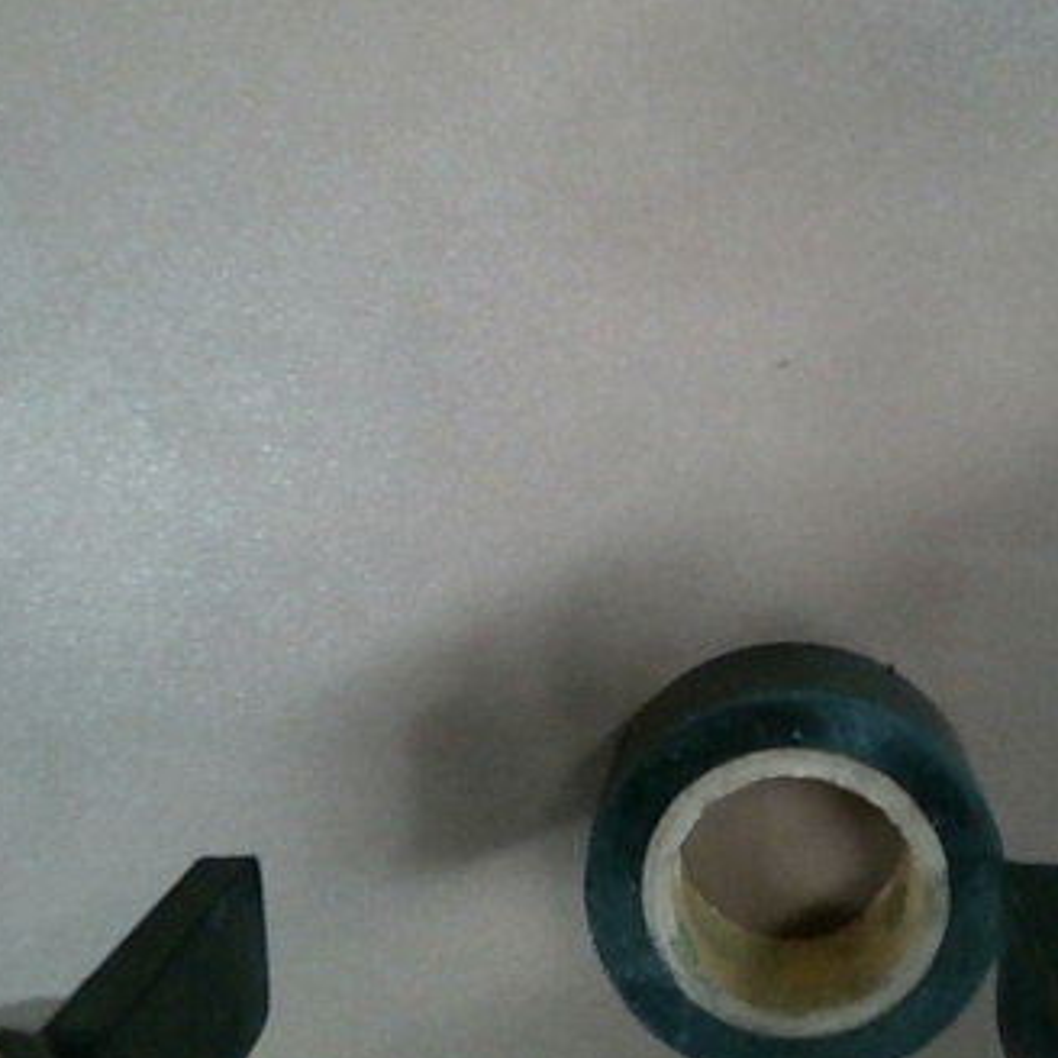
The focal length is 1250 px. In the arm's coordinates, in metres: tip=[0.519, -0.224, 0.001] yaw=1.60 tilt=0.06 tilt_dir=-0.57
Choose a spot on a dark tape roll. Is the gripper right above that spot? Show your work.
Dark tape roll: at (791, 862)
Going straight down, the gripper lands at: (631, 944)
Error right in the picture ≈ 0.021 m
Error up in the picture ≈ 0.009 m
Picture right, in the arm's axes = (cos(yaw), sin(yaw)) = (cos(1.60), sin(1.60)) = (-0.029, 1.000)
Picture up, in the arm's axes = (-sin(yaw), cos(yaw)) = (-1.000, -0.029)
Move = error right × picture right + error up × picture up = 0.021 × (-0.029, 1.000) + 0.009 × (-1.000, -0.029) = (-0.010, 0.021) m
Goal = tip + move = (0.519, -0.224) + (-0.010, 0.021) = (0.509, -0.203) m
Length of the move = √((-0.010)² + 0.021²) = 0.023 m
Lined up (within 0.02 m)? 0.023 ≥ 0.02, so no
